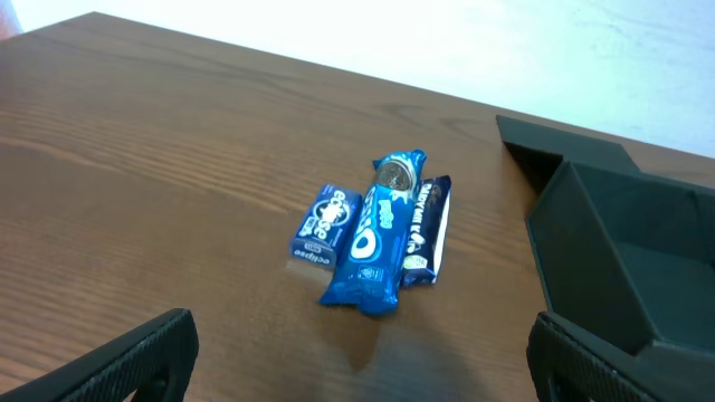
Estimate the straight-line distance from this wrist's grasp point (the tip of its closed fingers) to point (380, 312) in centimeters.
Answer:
16.7

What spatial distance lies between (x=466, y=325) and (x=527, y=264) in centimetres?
10.2

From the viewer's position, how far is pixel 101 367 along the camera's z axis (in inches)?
2.49

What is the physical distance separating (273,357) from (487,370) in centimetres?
14.7

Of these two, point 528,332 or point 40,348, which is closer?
point 40,348

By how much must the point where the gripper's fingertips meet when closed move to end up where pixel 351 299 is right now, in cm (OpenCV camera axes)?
(-0.5, 3.5, 15.8)

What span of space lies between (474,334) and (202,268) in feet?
0.688

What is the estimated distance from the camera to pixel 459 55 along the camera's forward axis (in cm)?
56.1

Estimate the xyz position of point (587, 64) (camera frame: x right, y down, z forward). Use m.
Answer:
(0.341, -0.206, 0.539)

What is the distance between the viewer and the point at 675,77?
531 millimetres

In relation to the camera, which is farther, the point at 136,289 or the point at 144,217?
the point at 144,217

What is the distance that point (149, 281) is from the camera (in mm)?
258

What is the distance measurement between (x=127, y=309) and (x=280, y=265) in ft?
0.348

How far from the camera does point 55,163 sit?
32.8cm

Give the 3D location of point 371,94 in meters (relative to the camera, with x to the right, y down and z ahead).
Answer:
(0.017, -0.161, 0.545)

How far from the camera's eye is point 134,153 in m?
0.357

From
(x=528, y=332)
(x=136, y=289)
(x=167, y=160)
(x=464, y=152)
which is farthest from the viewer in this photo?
(x=464, y=152)

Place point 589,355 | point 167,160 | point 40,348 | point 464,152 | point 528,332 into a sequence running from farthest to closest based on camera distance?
point 464,152
point 167,160
point 528,332
point 40,348
point 589,355

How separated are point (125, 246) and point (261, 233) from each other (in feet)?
0.335

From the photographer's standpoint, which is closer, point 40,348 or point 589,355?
point 589,355

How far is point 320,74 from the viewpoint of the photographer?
571 mm

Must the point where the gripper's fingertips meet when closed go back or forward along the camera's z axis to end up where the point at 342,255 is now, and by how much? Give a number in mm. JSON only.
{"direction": "forward", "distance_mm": 176}

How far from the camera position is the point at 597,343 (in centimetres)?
7.4

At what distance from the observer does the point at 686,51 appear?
510 millimetres

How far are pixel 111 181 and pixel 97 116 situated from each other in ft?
0.391

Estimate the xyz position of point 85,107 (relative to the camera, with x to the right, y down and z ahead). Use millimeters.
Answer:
(-307, -105, 401)

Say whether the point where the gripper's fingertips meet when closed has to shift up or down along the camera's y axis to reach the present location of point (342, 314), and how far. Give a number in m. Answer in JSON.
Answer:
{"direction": "down", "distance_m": 0.049}
